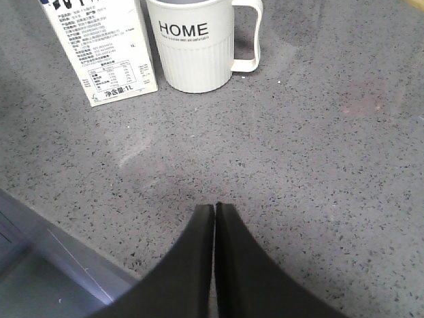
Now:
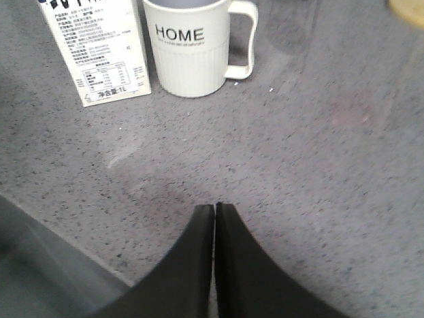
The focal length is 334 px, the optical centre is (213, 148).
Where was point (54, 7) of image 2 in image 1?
[56, 7]
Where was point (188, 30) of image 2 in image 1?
[192, 26]
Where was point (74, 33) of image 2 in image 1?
[78, 33]
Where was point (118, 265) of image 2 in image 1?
[133, 264]
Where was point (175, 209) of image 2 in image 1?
[187, 206]
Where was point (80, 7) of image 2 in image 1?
[83, 6]
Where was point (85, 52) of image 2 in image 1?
[90, 51]
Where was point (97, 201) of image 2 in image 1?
[109, 201]
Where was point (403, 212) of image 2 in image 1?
[422, 201]
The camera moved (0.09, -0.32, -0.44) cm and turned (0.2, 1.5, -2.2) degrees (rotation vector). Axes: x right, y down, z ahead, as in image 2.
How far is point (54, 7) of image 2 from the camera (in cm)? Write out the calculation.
Match in image 1: (56, 7)
Lens distortion: small
Corrected for the turn = (56, 7) rotated by (-0.2, -1.5, 2.2) degrees = (51, 0)
Parallax in y = 0 - 7 = -7 px, too small to triangulate
Estimated depth: about 26.6 cm
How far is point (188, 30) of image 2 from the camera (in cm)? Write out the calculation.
Match in image 1: (192, 26)
Lens distortion: small
Corrected for the turn = (192, 26) rotated by (-0.2, -1.5, 2.2) degrees = (188, 26)
Parallax in y = 26 - 30 = -4 px, too small to triangulate
Estimated depth: about 29.7 cm
